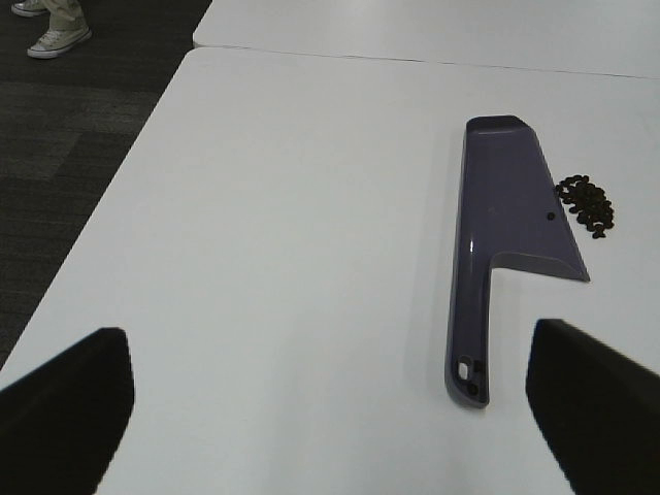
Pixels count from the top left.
(1) What's the distance to pixel column 373, row 405 from the camera position? Use m. Answer in a sentence.
Solution: As far as I can tell, pixel column 373, row 405 is 0.38 m from the camera.
(2) Give the depth of the purple dustpan at column 504, row 197 relative to the camera. Use m. Answer in a sentence.
Solution: The purple dustpan at column 504, row 197 sits 0.52 m from the camera.
(3) Quick one: depth of pixel column 141, row 39? Use m. Answer in a sentence.
Solution: From the lens, pixel column 141, row 39 is about 2.09 m away.
(4) depth of pixel column 446, row 410
Use m. Answer in a sentence.
Solution: The camera sees pixel column 446, row 410 at a depth of 0.38 m.
(5) I'd like the distance from the camera to pixel column 420, row 104. Use m. Answer in a sentence.
Solution: Pixel column 420, row 104 lies at roughly 0.63 m from the camera.
(6) depth from camera for pixel column 651, row 389
Use m. Answer in a sentence.
Solution: The distance between the lens and pixel column 651, row 389 is 0.09 m.
(7) Pixel column 88, row 118 is less than 0.74 m from camera, true? Yes or no?
Solution: No
